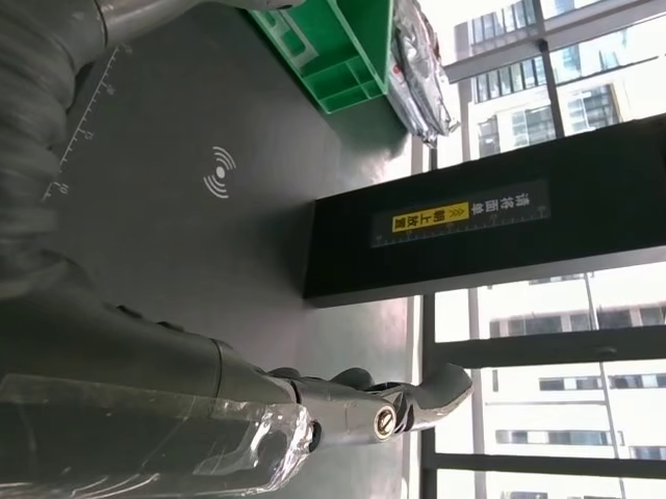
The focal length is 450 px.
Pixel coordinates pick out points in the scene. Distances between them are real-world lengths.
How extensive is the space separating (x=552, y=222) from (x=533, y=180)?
2.20 inches

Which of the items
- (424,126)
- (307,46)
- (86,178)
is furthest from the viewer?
(424,126)

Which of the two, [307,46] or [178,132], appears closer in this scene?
[178,132]

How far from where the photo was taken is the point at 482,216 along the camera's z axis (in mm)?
476

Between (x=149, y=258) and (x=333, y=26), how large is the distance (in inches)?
17.14

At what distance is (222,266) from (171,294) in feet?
0.226

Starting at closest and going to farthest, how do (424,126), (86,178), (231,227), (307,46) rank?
(86,178) < (231,227) < (307,46) < (424,126)

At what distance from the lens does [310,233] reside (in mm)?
596

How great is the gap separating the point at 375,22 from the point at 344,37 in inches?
8.36

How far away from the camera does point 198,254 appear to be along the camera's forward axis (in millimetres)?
424

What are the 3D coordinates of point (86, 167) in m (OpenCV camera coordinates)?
(-0.183, -0.061, 0.343)

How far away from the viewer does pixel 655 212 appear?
0.383 metres

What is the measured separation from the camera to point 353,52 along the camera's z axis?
2.154ft

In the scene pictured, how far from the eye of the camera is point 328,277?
55.1cm

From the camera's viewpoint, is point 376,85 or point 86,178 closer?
point 86,178

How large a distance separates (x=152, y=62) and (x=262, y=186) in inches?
6.66

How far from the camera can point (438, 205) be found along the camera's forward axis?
1.677 feet

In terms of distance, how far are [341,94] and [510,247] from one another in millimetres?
403

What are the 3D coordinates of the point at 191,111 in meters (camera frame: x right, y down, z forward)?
(-0.139, -0.137, 0.452)

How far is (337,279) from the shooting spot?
54.4cm

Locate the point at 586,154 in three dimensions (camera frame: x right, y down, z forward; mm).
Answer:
(258, -97, 441)

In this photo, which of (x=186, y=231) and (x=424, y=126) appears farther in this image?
(x=424, y=126)

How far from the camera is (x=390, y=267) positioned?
0.512 meters
